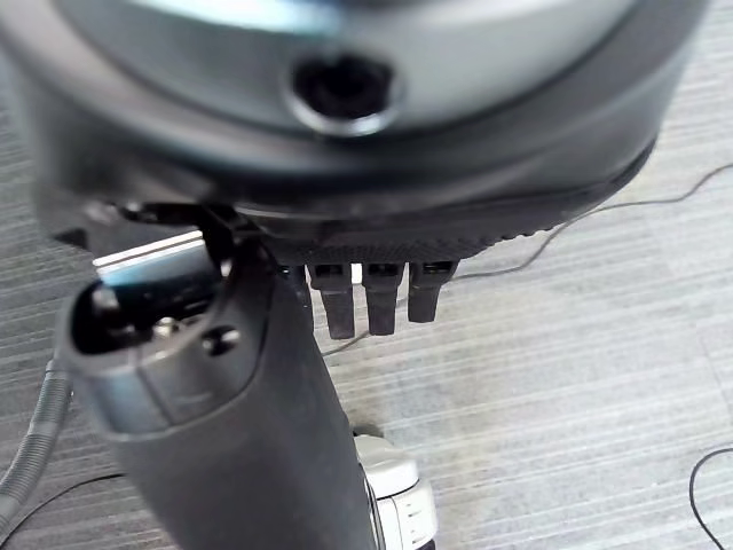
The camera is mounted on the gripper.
What depth would a depth sensor at the camera report for the spot at [698, 107], in cm?
65.6 centimeters
Which is nearest the camera out of the spot at [581, 151] and the spot at [607, 363]?
the spot at [581, 151]
Find the distance between the spot at [187, 317] and the camera. Answer in cm.
6.2 centimeters
Need to know if the spot at [711, 447] is further from the camera than the spot at [297, 204].
yep
From where this photo was taken, how far away is the spot at [108, 241], in cm?
5.6 centimeters
The spot at [297, 204] is how far from the spot at [187, 317], in cm?
2.9 centimeters
What is the direct line distance between the spot at [108, 241] and the spot at [698, 107], in cm?
97.4 centimeters
